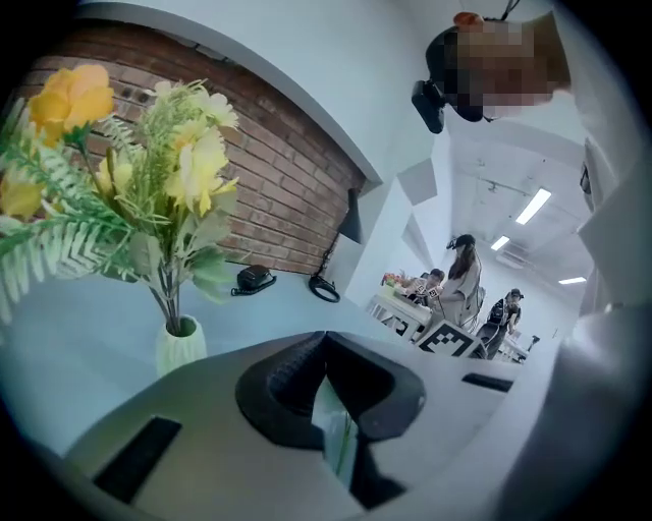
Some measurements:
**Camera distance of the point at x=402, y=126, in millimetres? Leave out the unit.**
734

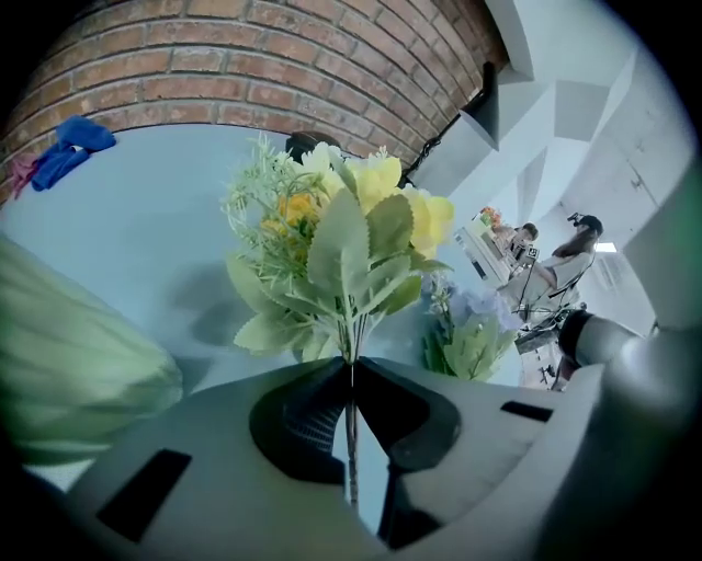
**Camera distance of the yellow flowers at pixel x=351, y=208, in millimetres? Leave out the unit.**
83

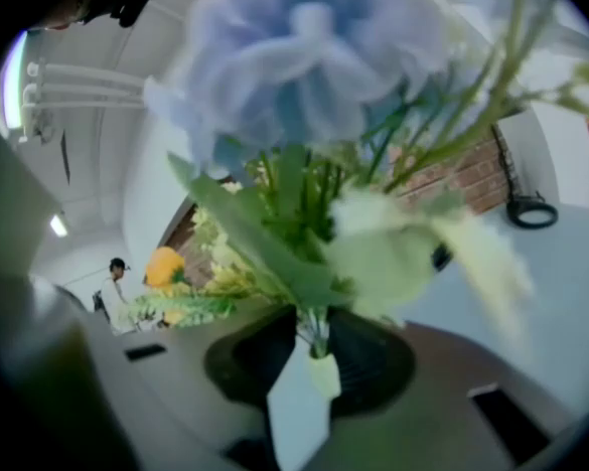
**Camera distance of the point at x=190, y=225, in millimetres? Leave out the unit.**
1061

